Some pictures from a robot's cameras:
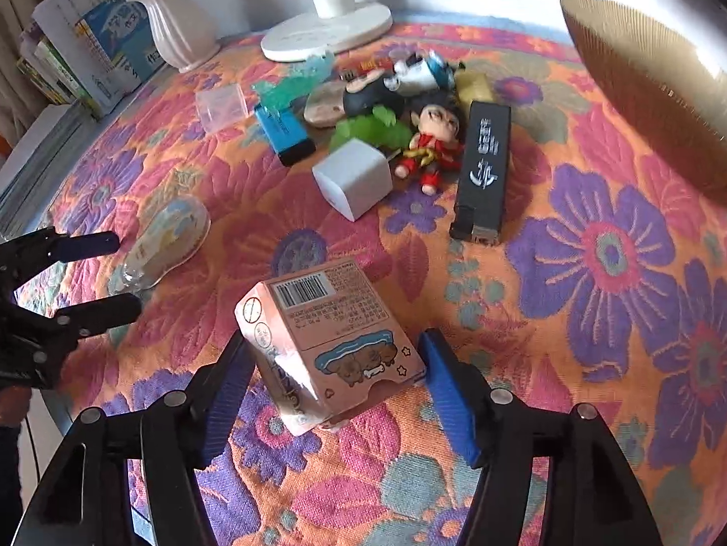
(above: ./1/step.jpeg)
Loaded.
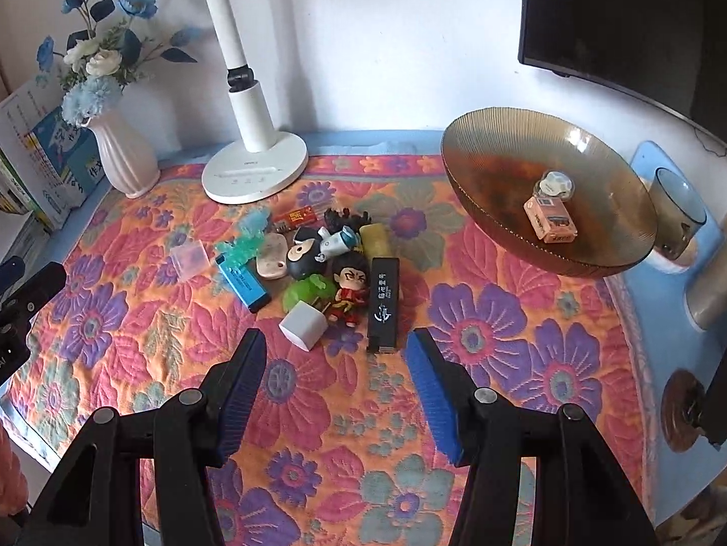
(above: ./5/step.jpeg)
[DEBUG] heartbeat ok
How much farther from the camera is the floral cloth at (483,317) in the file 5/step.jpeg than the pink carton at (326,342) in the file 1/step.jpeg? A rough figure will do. 15 cm
